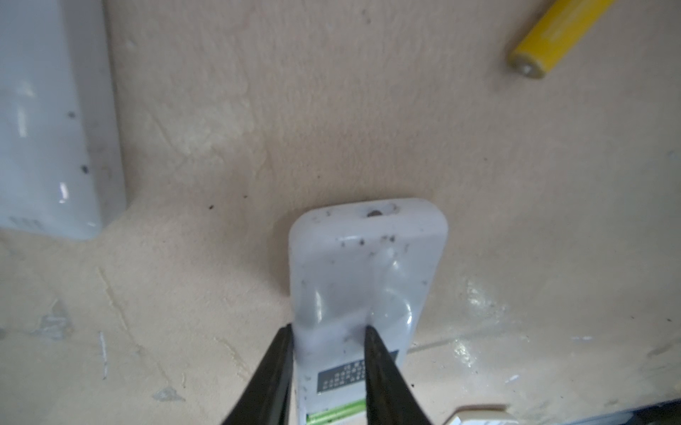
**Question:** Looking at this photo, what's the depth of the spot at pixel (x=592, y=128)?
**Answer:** 80 mm

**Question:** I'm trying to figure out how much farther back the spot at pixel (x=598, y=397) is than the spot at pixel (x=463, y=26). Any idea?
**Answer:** 134 mm

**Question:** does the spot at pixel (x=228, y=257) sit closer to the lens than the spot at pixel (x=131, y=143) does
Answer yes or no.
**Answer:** no

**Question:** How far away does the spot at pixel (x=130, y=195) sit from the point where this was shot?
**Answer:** 78 mm

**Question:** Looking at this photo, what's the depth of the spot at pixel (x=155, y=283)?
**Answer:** 97 mm

